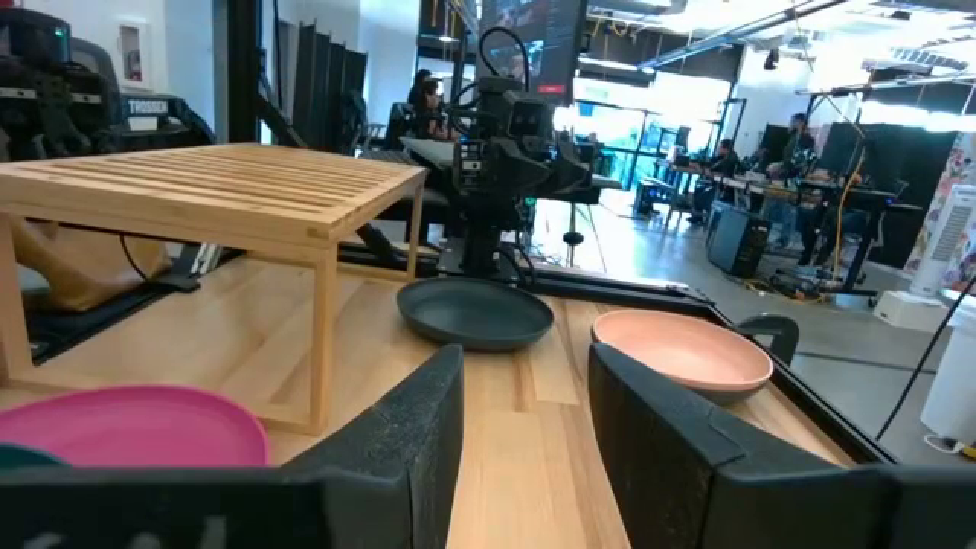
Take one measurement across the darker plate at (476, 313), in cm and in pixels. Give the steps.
Real span ≈ 18.7 cm
Edges: (396, 299), (547, 329)
Span in the image = √((547 − 396)² + (329 − 299)²) = 154 px
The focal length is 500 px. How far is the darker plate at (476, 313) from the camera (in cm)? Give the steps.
Distance from the camera = focal length × real span ÷ span in the image = 500 × 18.7 ÷ 154 = 60.7 cm
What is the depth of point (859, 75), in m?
4.905
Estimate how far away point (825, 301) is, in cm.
413.2
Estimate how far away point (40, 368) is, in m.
0.402
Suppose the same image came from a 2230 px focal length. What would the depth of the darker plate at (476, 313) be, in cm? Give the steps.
Distance from the camera = focal length × real span ÷ span in the image = 2230 × 18.7 ÷ 154 = 270.8 cm
